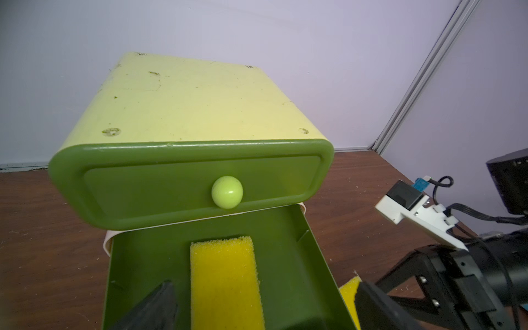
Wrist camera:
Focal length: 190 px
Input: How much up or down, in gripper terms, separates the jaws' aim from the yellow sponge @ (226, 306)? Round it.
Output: 8 cm down
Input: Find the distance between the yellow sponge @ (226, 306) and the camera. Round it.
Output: 17 cm
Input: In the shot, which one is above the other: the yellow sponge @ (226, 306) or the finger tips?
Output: the finger tips
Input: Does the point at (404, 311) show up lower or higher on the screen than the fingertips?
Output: lower
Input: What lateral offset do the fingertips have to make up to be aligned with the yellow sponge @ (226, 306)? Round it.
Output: 3 cm left
